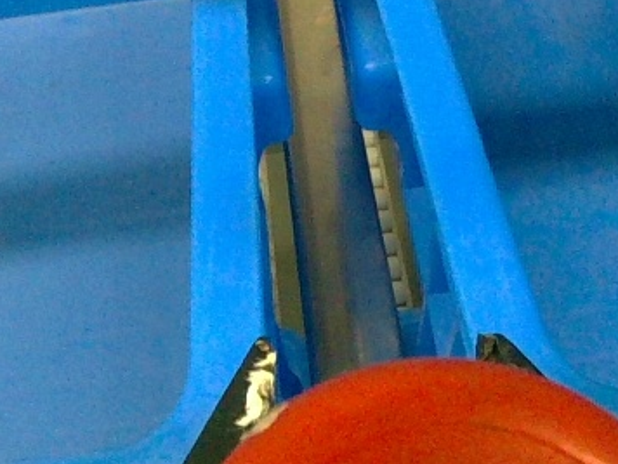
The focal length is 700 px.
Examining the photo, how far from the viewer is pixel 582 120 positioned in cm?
35.0

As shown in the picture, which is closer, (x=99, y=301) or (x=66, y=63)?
(x=99, y=301)

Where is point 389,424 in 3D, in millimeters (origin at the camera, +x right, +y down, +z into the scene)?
(7, 17, 63)

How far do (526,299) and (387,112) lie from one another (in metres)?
0.078

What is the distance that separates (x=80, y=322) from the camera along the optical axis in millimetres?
324

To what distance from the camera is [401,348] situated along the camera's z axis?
279 mm

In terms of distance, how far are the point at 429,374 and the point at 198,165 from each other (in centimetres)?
10.4

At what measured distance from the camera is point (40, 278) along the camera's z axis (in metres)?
0.336

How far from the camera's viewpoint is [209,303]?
5.56 inches

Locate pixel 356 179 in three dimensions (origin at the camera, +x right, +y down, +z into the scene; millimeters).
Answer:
(22, -24, 326)

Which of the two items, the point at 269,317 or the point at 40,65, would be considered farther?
the point at 40,65

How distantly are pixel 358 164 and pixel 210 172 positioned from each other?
0.587 ft

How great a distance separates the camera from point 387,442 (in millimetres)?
61

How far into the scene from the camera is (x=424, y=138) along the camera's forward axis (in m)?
0.156

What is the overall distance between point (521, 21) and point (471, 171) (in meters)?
0.264

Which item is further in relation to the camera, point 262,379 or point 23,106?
point 23,106

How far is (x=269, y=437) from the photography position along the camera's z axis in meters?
0.064
